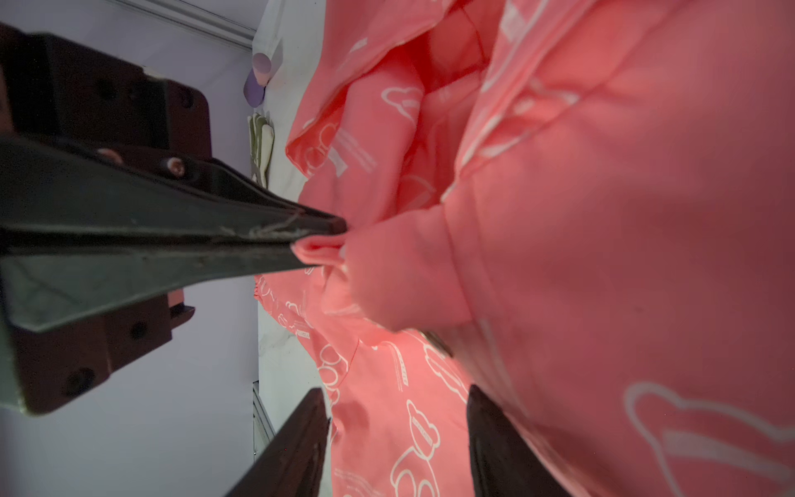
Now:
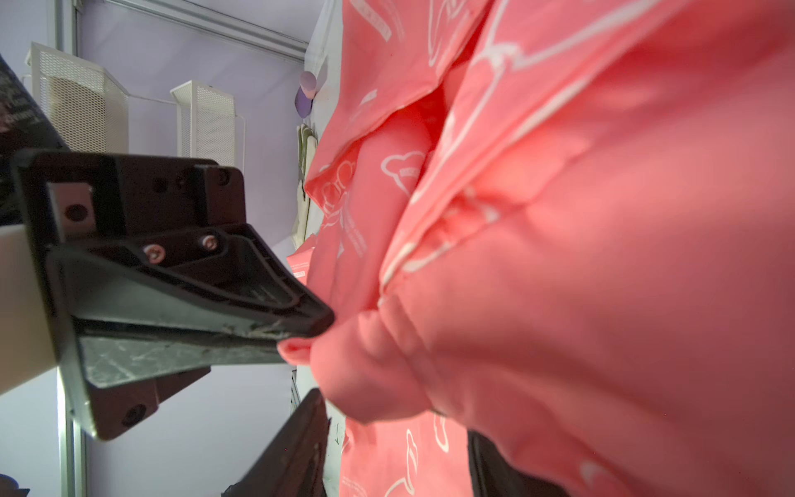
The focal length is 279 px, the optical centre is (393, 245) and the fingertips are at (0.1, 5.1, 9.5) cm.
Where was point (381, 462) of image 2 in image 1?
[378, 442]
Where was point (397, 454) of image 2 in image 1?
[398, 427]
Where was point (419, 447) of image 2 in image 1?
[424, 409]
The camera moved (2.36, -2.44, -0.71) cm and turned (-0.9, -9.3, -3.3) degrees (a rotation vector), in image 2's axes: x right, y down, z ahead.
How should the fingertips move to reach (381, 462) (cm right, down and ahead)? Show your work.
In image 1: (378, 442)
Lens distortion: small
Without the rotation = (378, 442) rotated by (0.9, 9.3, 3.3) degrees = (412, 436)
Disparity in x = 412 - 381 = 31 px
Pixels from centre = 412 - 393 = 19 px
Depth = (focal length · move right - pixels from centre · move ahead) / disparity = (279 · 2.36 - 19 · (-0.71)) / 31 = (658.44 - (-13.49)) / 31 = 671.93 / 31 = 21.7 cm
Right of the camera ≈ -1.0 cm
Down from the camera ≈ 15.8 cm
Offset = (right, down, depth) - fingertips = (-1.0, 15.8, 21.7) - (0.1, 5.1, 9.5) = (-1.1, 10.7, 12.2) cm
Would the fingertips close on that exact spot? no
